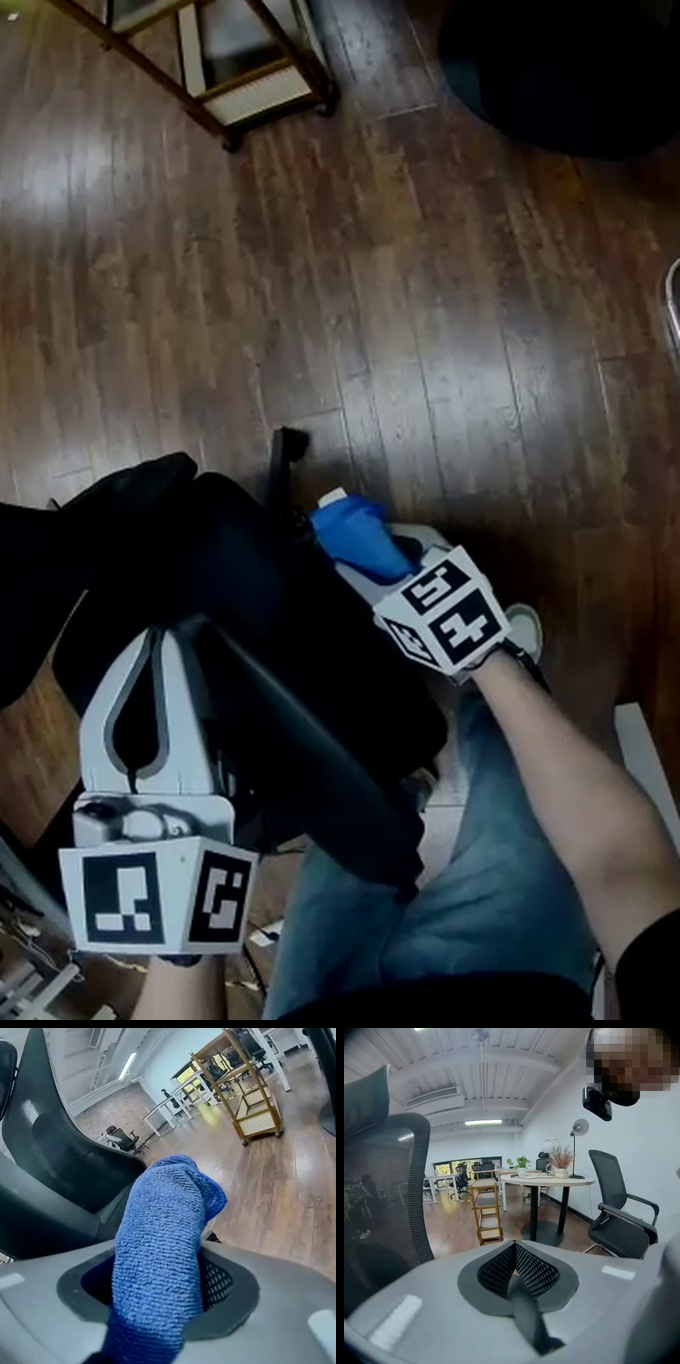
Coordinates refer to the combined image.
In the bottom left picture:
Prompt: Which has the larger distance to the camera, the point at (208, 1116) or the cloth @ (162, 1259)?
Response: That's the point at (208, 1116).

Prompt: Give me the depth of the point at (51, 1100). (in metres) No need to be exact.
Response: Roughly 0.18 m.

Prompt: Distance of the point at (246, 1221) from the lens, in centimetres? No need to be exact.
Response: The depth is 55 cm.

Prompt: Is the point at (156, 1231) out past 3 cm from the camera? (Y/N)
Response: Y.

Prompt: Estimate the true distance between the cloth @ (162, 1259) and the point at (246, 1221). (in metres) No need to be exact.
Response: I'd say 0.61 m.

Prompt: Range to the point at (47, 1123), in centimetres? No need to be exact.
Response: Around 22 cm.

